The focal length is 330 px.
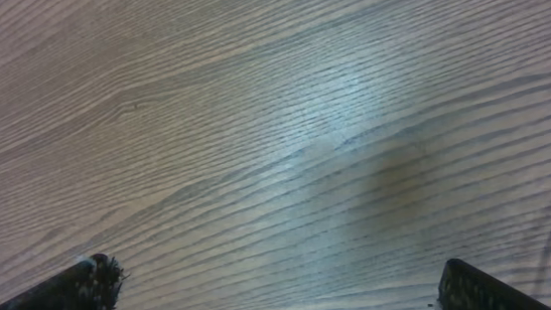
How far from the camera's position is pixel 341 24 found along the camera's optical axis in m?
0.24

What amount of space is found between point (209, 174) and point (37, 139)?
19.4 centimetres

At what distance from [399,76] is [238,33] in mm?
132

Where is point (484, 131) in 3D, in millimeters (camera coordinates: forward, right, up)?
(223, 146, 17)

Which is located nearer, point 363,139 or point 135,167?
point 363,139

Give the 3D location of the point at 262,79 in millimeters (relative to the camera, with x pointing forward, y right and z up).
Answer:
(265, -10, 62)

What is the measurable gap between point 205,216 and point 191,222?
1.5 centimetres

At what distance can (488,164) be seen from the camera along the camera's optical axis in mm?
224

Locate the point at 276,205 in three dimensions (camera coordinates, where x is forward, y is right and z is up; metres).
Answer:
(0.268, 0.001, -0.042)

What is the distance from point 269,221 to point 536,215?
0.19m

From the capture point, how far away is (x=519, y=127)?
0.22 m

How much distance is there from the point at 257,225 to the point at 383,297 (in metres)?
0.11

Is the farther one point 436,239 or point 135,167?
point 135,167

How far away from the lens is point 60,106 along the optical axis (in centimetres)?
32.3

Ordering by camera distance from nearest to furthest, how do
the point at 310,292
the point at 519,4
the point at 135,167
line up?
the point at 519,4, the point at 310,292, the point at 135,167

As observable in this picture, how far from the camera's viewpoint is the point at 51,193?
334 mm

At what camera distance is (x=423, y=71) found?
0.759ft

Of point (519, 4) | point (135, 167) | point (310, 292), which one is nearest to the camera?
point (519, 4)

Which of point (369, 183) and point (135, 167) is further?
point (135, 167)

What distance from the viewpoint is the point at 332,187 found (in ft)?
0.84

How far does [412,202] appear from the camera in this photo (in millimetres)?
239

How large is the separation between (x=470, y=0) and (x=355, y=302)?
237mm

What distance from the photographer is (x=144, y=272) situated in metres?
0.31
